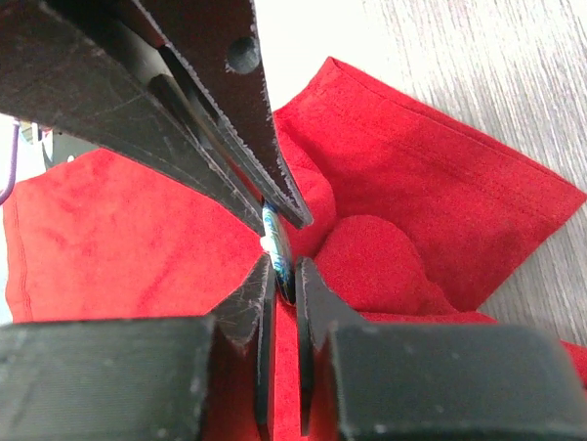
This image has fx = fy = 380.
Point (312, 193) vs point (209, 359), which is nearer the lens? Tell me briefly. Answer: Point (209, 359) is nearer the lens.
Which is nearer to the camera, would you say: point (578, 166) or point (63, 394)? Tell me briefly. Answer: Point (63, 394) sits closer.
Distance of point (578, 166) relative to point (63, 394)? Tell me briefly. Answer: About 26.1 cm.
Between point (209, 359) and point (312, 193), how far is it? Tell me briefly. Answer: I'd say 22.8 cm.
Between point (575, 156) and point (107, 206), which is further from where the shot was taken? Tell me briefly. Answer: That's point (107, 206).
